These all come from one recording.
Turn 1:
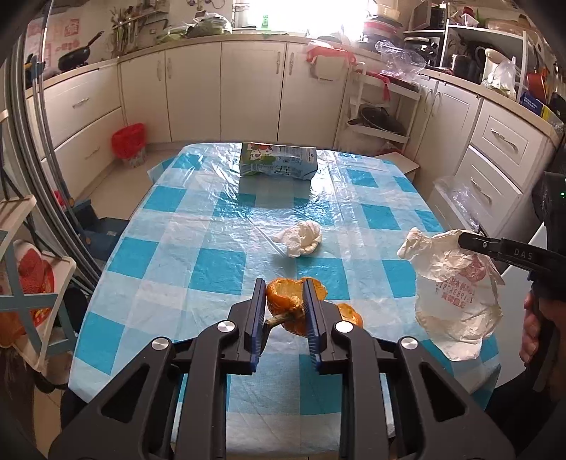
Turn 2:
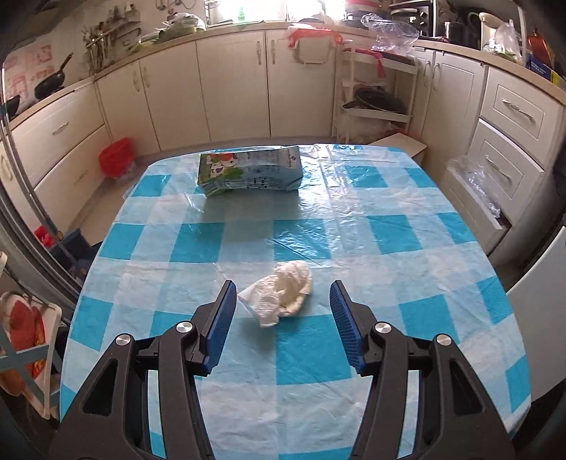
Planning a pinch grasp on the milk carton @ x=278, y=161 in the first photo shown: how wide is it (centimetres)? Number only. 5.1
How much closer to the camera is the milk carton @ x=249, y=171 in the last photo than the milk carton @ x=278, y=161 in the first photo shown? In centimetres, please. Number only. 8.9
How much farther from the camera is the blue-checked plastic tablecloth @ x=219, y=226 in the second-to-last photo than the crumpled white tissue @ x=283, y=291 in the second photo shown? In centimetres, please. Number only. 10.3
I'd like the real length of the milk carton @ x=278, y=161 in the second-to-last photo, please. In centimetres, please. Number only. 12.3
